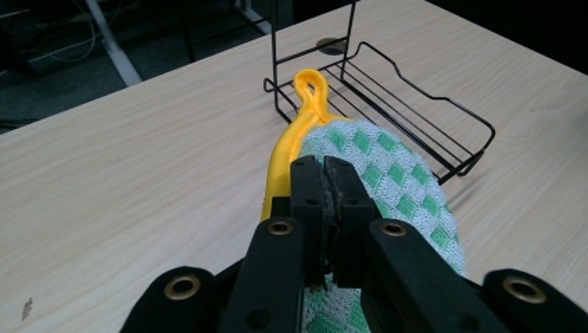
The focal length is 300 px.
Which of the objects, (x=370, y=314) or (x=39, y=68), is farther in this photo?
(x=39, y=68)

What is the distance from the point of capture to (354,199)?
3.28 inches

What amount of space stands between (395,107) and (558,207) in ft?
0.64

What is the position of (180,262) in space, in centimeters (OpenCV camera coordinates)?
(-9.7, 8.3, 25.7)

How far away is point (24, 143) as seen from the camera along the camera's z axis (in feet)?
1.10

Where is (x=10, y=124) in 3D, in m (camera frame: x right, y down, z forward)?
(-1.183, -0.177, 1.246)

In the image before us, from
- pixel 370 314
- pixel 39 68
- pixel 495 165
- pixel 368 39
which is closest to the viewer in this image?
pixel 370 314

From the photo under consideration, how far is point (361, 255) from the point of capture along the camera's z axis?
0.08 meters

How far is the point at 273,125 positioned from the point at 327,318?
0.28m

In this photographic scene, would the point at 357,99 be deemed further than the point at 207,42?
No

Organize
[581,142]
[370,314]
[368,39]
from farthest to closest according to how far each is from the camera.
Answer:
[368,39] > [581,142] > [370,314]

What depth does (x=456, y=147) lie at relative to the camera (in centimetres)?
34.3

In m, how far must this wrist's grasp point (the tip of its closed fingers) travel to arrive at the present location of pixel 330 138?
0.04

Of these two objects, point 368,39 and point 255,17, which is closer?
point 368,39

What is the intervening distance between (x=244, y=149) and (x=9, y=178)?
241 millimetres

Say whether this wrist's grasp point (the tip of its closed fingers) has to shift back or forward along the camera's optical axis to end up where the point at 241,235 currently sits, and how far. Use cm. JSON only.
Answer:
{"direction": "forward", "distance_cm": 16.1}

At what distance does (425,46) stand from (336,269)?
48.2 centimetres

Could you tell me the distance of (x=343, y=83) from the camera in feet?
1.34

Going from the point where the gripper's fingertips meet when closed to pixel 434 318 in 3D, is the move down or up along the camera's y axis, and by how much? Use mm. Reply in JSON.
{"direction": "down", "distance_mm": 17}

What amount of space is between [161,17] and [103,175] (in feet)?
5.86

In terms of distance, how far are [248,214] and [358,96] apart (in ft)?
0.70

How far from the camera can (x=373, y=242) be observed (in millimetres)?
70

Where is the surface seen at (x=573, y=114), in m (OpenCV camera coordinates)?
(0.356, -0.067, 0.381)

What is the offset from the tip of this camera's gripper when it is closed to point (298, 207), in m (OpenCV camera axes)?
(-0.008, 0.003, -0.033)

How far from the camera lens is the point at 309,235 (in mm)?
82

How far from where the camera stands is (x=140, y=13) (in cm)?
177.6

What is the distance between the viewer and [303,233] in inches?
2.77
